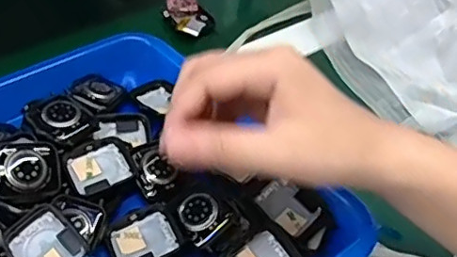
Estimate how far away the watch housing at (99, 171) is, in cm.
36.1
